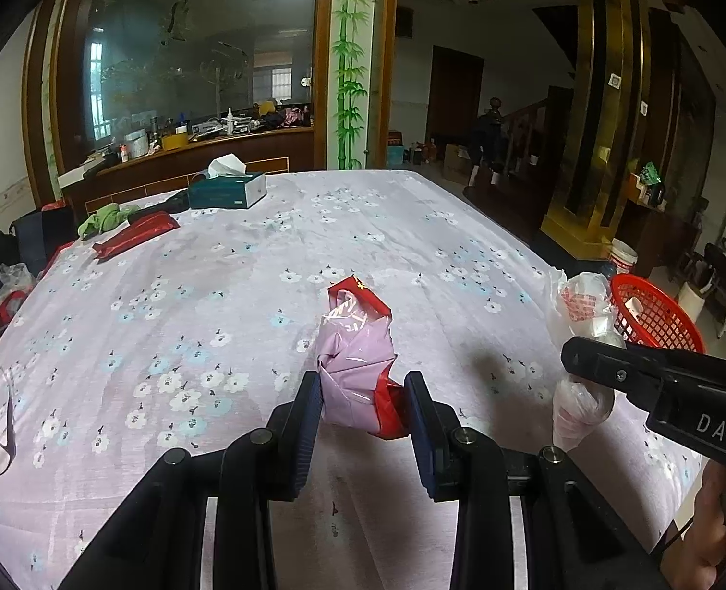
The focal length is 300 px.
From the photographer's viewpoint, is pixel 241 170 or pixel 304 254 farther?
pixel 241 170

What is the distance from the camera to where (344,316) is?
131mm

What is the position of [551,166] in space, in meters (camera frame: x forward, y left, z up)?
(2.509, -2.035, 1.412)

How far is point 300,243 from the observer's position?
0.396 meters

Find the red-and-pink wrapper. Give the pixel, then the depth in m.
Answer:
(358,364), 0.116 m

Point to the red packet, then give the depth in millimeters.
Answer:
(136, 234), 400 millimeters

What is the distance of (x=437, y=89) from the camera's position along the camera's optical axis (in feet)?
12.476

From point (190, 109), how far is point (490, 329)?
1302mm

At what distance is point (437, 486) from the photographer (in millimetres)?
65

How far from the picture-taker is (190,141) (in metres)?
0.873

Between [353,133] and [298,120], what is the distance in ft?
0.904

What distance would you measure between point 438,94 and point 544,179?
251.4 cm

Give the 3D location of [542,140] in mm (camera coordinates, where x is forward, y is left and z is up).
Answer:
(2616, -2072, 1801)

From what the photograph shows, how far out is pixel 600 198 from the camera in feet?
4.593

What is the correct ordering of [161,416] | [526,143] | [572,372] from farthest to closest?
[526,143], [161,416], [572,372]

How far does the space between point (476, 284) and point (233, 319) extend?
0.890ft

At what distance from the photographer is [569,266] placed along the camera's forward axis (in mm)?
1733

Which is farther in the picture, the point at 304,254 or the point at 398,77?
the point at 398,77

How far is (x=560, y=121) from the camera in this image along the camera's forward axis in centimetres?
233.3
